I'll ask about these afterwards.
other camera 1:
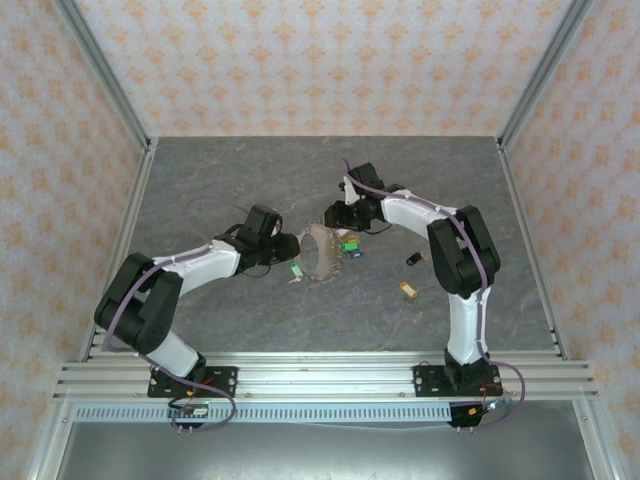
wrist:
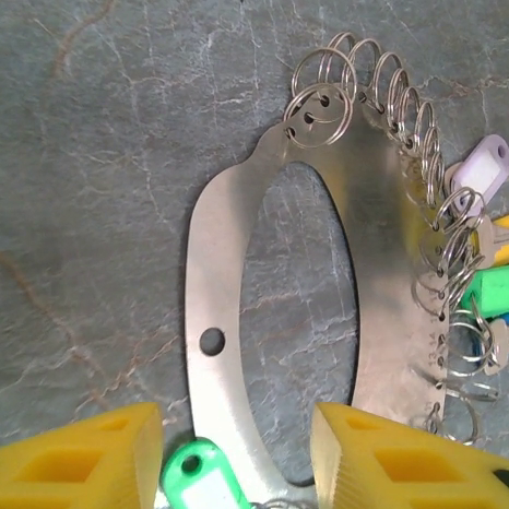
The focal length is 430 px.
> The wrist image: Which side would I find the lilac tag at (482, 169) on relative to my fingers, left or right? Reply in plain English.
right
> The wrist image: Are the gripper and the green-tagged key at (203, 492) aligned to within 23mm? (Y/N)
N
